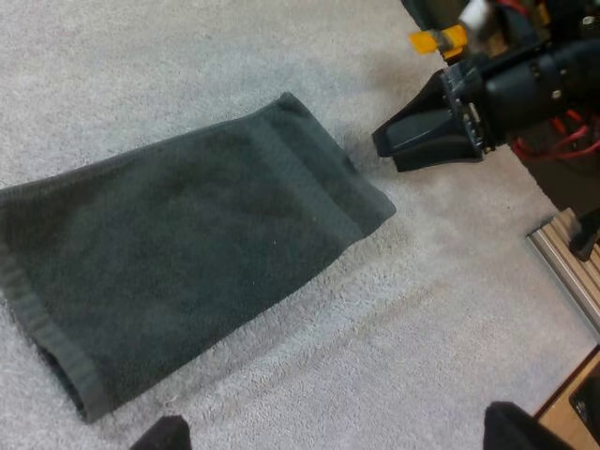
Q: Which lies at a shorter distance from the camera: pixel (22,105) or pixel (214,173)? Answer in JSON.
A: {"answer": "pixel (22,105)"}
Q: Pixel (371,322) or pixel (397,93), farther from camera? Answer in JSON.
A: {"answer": "pixel (397,93)"}
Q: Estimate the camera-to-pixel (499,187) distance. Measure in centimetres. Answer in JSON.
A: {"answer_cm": 57.3}
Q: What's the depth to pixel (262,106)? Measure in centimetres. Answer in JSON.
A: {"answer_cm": 46.6}
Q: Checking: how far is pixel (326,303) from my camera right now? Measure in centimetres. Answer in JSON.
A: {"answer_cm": 41.6}
